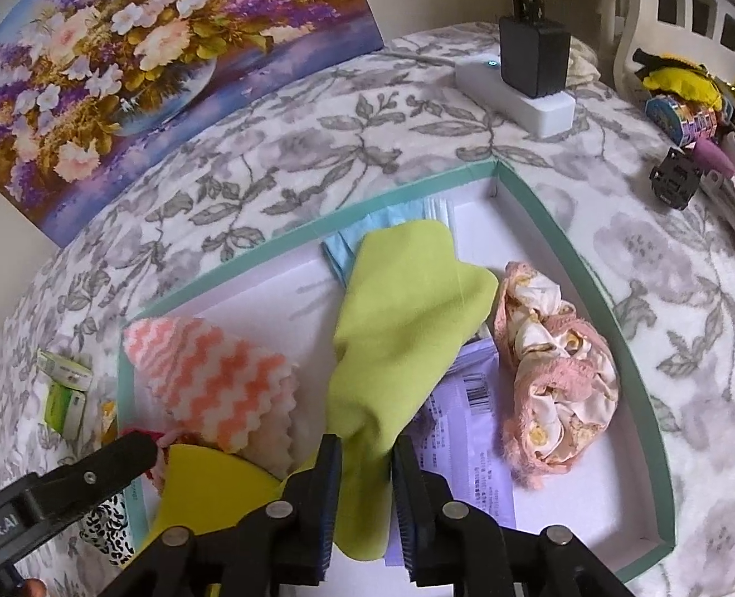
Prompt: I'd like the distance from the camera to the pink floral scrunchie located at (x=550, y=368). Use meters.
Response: around 0.114 meters

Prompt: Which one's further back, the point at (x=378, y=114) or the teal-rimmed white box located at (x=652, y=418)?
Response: the point at (x=378, y=114)

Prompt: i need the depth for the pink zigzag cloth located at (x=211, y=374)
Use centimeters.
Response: around 15.8 centimeters

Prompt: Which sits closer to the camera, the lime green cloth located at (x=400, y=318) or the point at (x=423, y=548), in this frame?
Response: the point at (x=423, y=548)

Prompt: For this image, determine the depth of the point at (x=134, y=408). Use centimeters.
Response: around 19.7 centimeters

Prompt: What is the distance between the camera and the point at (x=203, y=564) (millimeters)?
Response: around 54 millimeters

